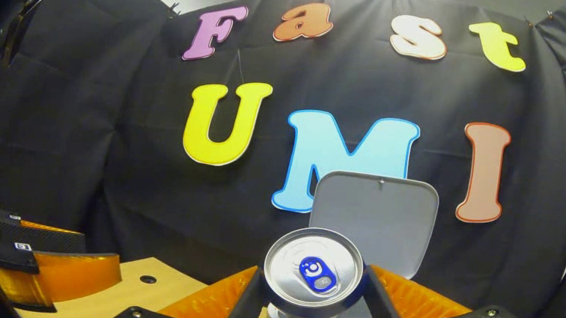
true distance the point at 290,198 to the point at 515,155:
0.653 m.
sensor-to-point at 391,306 distance:
0.082 m.
range the point at 157,314 to the point at 315,34:
0.859 m.
the point at 221,265 depth from viewpoint:
0.665 m.
